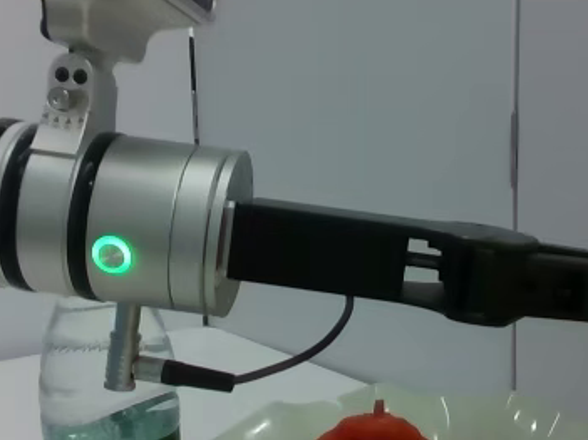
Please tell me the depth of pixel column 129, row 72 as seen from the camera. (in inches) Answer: 36.3 inches, roughly.
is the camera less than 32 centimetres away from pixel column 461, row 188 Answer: no
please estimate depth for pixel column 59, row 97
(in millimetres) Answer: Estimated at 341 millimetres.
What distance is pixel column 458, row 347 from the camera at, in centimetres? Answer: It's roughly 70.0 centimetres from the lens.
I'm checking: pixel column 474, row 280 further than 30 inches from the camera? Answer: no
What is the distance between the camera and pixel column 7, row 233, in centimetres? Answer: Somewhere near 33.3 centimetres.
